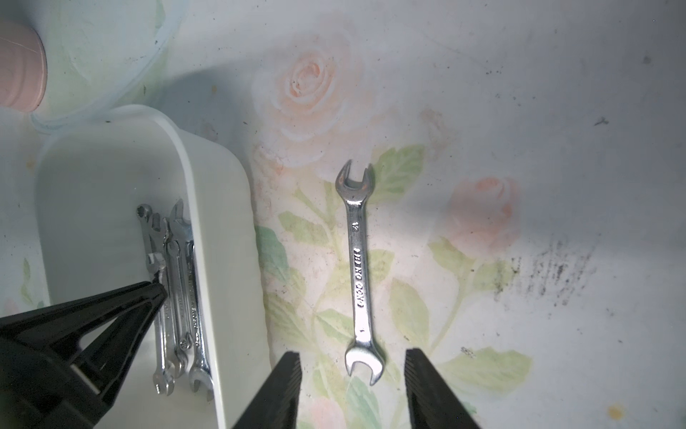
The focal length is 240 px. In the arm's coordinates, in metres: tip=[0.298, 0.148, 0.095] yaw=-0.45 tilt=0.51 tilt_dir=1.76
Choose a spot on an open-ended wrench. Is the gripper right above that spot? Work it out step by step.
Open-ended wrench: at (155, 230)
Going straight down, the gripper lands at: (384, 288)
Error right in the picture ~ -0.227 m
Error up in the picture ~ 0.033 m
Picture right, in the arm's axes = (cos(yaw), sin(yaw)) = (cos(-0.45), sin(-0.45)) = (0.900, -0.435)
Picture up, in the arm's axes = (-sin(yaw), cos(yaw)) = (0.435, 0.900)
Move = error right * picture right + error up * picture up = -0.227 * (0.900, -0.435) + 0.033 * (0.435, 0.900) = (-0.190, 0.128) m
New position = tip + move = (0.298, 0.148) + (-0.190, 0.128) = (0.108, 0.276) m
Length of the move = sqrt((-0.190)**2 + 0.128**2) = 0.229 m
Lined up (within 0.02 m)? 0.229 >= 0.02, so no
